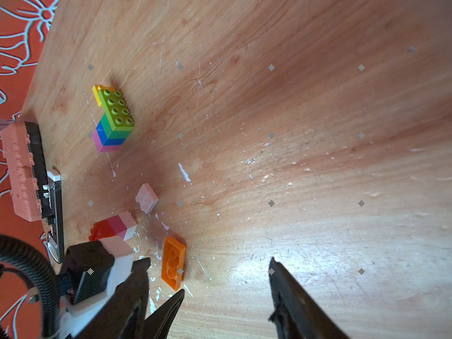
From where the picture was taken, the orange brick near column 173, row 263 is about 263 millimetres away.
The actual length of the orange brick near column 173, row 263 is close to 70 millimetres.
